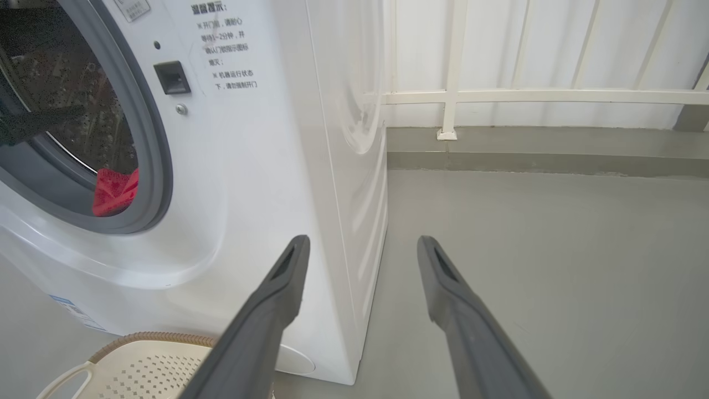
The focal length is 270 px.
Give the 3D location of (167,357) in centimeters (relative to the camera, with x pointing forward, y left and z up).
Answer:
(38.3, 27.1, -23.3)

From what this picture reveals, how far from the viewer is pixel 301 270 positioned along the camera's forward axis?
0.295 ft

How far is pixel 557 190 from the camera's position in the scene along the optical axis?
75.2 centimetres

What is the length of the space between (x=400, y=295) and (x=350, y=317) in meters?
0.22

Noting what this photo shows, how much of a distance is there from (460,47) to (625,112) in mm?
643

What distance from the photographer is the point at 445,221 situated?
0.70m

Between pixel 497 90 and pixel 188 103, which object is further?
pixel 497 90

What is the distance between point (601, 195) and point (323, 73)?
87.3 cm

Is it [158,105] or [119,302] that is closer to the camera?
[158,105]

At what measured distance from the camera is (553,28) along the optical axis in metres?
0.80

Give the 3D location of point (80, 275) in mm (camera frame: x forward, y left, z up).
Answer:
(368, 389, -111)

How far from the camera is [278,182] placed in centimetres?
19.4

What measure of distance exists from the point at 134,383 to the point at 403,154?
2.795ft

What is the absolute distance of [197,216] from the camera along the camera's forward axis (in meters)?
0.26

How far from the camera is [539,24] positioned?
31.33 inches

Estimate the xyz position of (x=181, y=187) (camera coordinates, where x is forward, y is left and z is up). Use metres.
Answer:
(0.247, 0.158, 0.010)

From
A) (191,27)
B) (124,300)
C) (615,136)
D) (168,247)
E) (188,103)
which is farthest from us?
(615,136)

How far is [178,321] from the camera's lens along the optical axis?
37.8 cm

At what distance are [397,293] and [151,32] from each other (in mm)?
518

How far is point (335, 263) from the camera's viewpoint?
0.26 metres

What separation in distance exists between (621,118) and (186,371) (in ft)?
4.62

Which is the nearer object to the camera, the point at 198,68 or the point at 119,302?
the point at 198,68

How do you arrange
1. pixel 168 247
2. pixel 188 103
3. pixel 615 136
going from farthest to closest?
1. pixel 615 136
2. pixel 168 247
3. pixel 188 103
